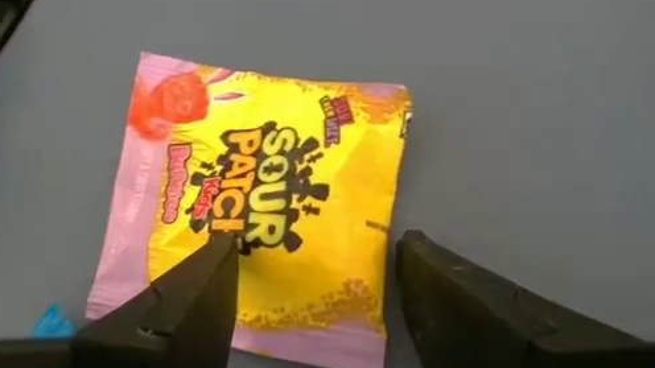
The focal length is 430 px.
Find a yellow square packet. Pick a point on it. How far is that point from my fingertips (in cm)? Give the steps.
Where the fingertips would meet: pixel (321, 250), depth ≈ 10.9 cm
Yellow square packet: pixel (260, 153), depth ≈ 11.1 cm
Forward = object depth − fingertip depth = 11.1 − 10.9 = 0.2 cm
Right of the fingertips ≈ -1.6 cm
Down from the fingertips ≈ -2.5 cm
Straight-line distance = √(forward² + right² + down²) = √(0.2² + (-1.6)² + (-2.5)²) = 3.0 cm
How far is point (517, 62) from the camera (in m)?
0.117
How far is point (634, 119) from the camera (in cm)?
10.5
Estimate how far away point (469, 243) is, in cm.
10.2
